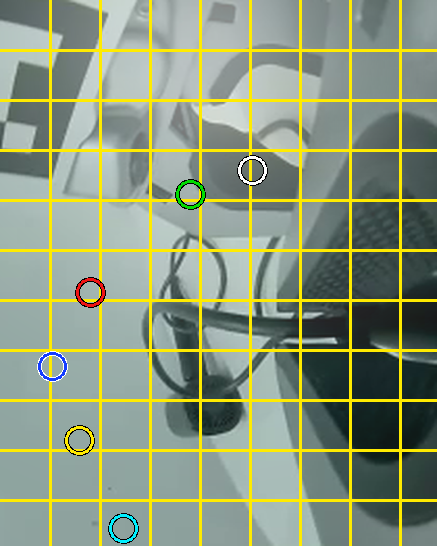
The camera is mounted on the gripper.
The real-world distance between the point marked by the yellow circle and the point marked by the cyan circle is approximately 17.4 centimetres.
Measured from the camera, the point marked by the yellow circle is 42.8 centimetres away.
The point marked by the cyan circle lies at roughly 40.5 centimetres from the camera.
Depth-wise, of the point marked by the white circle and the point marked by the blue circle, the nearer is the point marked by the white circle.
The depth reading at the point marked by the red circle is 52.1 centimetres.
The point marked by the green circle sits 14.2 centimetres from the camera.
